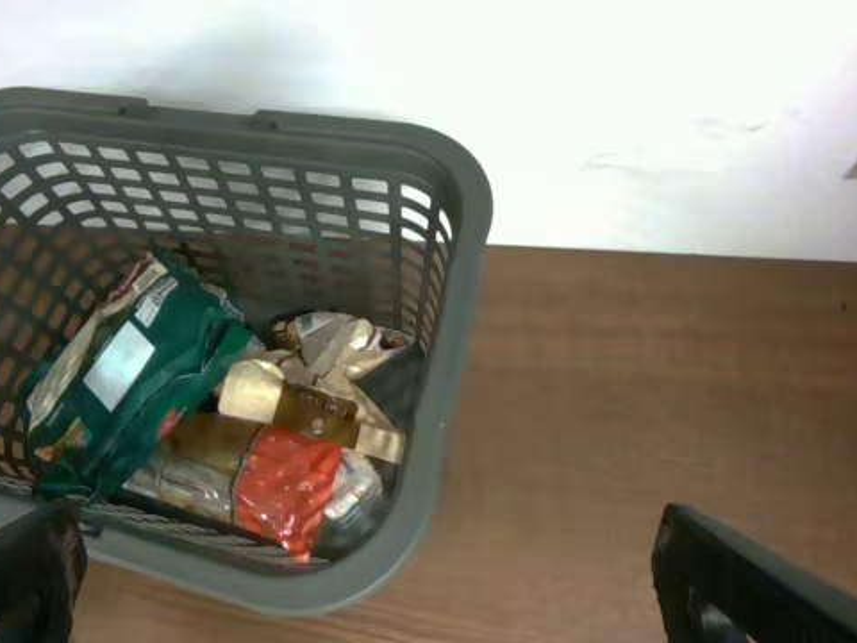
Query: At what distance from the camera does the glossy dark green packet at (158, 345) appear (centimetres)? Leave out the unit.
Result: 44.3
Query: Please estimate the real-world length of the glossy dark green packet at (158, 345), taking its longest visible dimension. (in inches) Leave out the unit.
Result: 8.0
